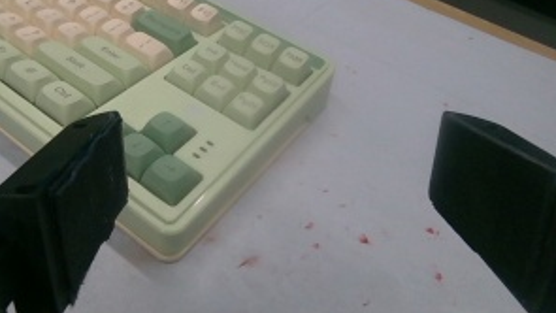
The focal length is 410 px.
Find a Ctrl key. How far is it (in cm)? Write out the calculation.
Position in the image: (63, 100)
Opposite edges: (53, 116), (74, 90)
Size in the image = √((74 − 53)² + (116 − 90)²) = 33 px
True size ≈ 1.5 cm
Distance from the camera = focal length × true size / size in the image = 410 × 1.5 / 33 = 18.6 cm
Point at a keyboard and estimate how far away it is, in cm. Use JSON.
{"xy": [57, 34], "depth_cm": 22.6}
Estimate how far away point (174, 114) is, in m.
0.20
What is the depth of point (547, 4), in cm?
140.7
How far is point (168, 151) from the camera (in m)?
0.18
